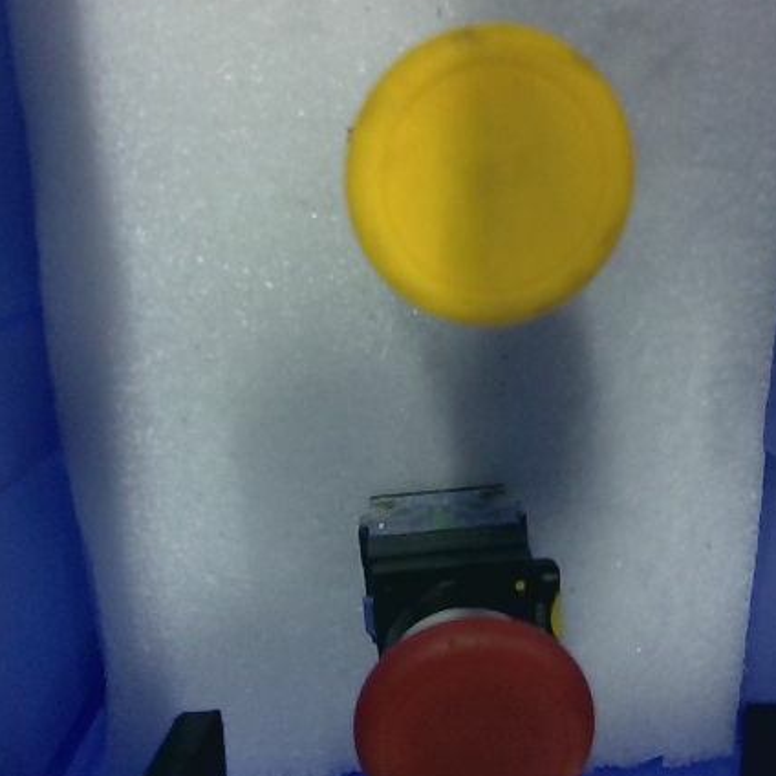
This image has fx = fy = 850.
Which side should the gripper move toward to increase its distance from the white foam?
right
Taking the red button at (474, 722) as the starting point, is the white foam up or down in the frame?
up
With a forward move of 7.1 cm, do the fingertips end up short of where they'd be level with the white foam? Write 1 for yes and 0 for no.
0
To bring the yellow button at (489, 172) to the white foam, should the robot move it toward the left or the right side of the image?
left
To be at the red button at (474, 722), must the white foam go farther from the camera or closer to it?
closer
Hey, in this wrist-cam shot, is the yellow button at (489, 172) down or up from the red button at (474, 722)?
up
